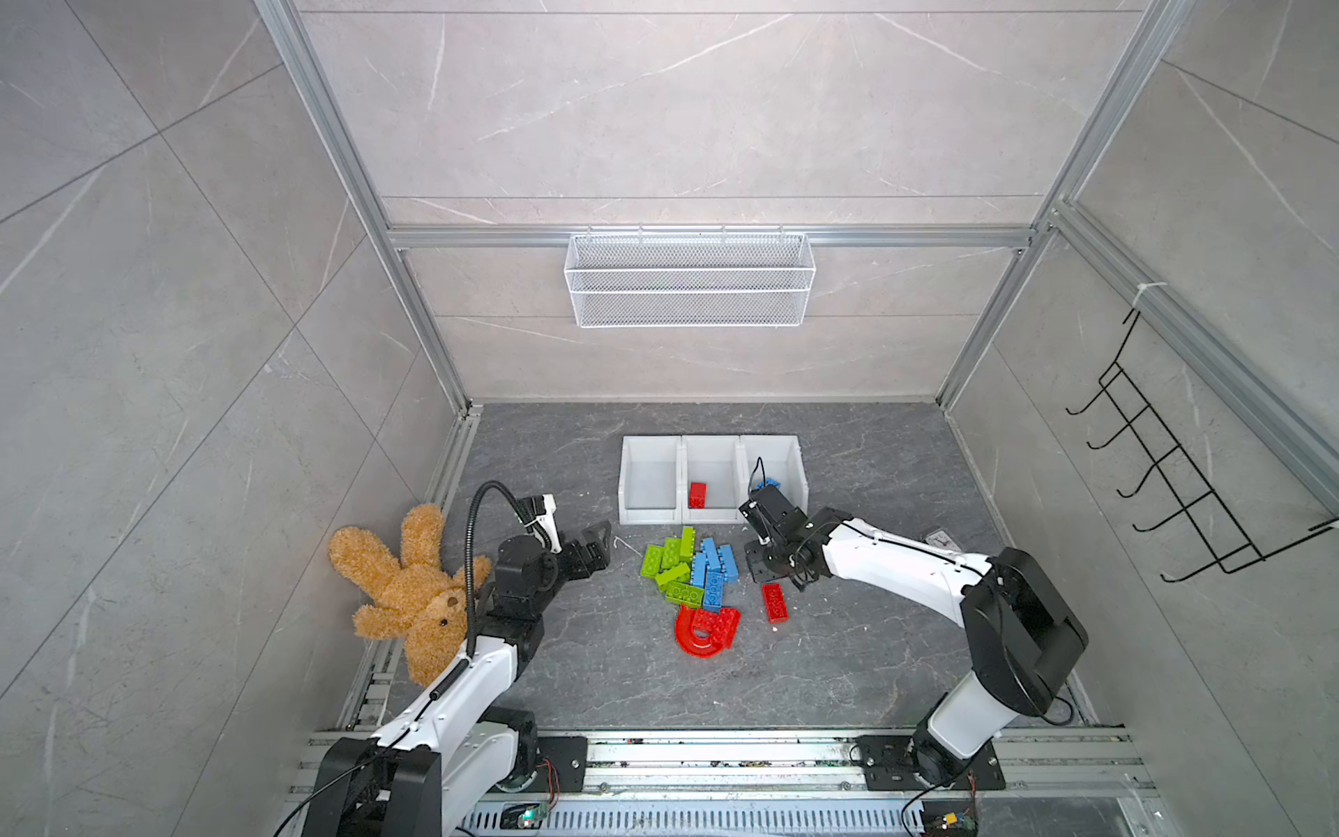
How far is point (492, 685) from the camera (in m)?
0.562
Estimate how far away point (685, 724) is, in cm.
78.9
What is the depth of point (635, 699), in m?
0.811
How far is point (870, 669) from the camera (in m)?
0.842
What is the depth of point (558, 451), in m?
1.140
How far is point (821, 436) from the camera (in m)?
1.169
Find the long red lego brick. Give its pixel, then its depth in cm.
(775, 600), 90.2 cm
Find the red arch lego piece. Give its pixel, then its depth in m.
(689, 641), 0.863 m
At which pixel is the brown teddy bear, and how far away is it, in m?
(419, 605), 0.825 m
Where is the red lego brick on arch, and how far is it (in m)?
(723, 624), 0.861 m
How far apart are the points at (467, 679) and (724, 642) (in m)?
0.433
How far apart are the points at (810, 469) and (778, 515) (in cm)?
42.8
